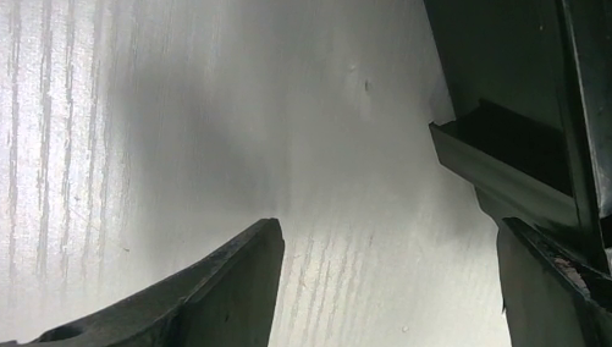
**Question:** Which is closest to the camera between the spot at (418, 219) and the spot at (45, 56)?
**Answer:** Comparing how far the spot at (418, 219) and the spot at (45, 56) are from the camera, the nearer is the spot at (45, 56).

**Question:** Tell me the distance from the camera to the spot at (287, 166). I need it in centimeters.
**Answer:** The spot at (287, 166) appears at a camera distance of 15.7 cm.

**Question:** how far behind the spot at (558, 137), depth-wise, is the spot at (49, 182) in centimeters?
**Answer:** How much farther the spot at (49, 182) is than the spot at (558, 137) from the camera: 4.3 cm.

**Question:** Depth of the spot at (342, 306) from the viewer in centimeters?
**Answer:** Relative to the camera, the spot at (342, 306) sits at a depth of 17.5 cm.

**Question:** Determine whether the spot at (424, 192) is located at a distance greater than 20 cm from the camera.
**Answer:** no

